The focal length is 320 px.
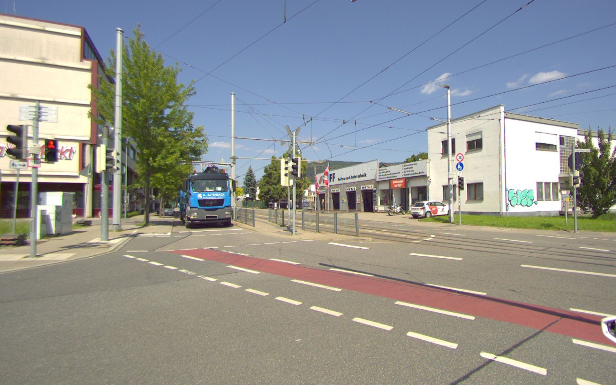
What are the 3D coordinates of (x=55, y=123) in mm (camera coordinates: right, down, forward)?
(-25038, -6737, 31107)

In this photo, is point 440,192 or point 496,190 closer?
point 496,190

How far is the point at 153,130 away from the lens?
17342 mm

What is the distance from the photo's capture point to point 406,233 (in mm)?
14123

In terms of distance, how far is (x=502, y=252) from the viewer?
892cm

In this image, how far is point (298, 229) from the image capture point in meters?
15.1

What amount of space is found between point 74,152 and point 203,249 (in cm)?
3100

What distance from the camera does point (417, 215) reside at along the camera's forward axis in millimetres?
27477

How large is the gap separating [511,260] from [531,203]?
2430 centimetres

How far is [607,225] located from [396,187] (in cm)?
2254

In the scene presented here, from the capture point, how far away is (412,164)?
113ft

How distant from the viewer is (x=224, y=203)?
17947 millimetres

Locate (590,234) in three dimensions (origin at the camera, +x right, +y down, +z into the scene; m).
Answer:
(12.91, 1.76, 14.56)

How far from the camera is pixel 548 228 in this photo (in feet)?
55.4

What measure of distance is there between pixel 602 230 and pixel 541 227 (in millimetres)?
2523

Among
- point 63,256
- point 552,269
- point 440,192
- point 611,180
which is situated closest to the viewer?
point 552,269

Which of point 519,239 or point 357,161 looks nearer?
point 519,239

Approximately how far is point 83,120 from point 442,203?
117 ft

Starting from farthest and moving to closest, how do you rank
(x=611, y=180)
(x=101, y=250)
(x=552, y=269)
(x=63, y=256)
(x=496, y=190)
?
(x=496, y=190), (x=611, y=180), (x=101, y=250), (x=63, y=256), (x=552, y=269)

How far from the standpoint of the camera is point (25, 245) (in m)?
8.77

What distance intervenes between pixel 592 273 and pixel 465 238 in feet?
20.3

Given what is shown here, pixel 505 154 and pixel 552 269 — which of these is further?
pixel 505 154

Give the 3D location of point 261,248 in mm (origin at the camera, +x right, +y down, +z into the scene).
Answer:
(-1423, 1520, 9317)
